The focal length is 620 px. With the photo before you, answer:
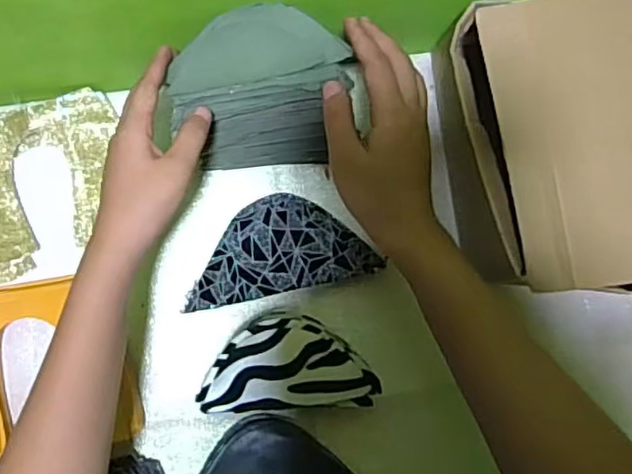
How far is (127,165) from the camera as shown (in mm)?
371

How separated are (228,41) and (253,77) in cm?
3.0

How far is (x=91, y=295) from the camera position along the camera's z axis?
356 mm

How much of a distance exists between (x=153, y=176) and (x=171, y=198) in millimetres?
17

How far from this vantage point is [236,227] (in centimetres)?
49.7

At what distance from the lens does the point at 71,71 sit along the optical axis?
0.473 m

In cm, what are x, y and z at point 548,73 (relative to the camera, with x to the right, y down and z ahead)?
(14.1, -10.4, 41.9)

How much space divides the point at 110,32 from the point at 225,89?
96 mm

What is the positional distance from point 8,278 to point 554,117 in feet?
1.382

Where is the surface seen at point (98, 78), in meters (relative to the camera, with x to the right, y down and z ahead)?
(-0.183, -0.132, 0.489)

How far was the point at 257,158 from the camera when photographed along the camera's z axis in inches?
19.37

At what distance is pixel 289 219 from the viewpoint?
0.499 meters

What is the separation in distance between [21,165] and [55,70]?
0.087 meters

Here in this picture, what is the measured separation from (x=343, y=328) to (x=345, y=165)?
170mm

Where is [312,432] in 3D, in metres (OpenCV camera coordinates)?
(-0.008, 0.151, 0.496)

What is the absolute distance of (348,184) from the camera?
393mm

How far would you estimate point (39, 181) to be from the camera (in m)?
0.496

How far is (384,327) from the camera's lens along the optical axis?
0.515m
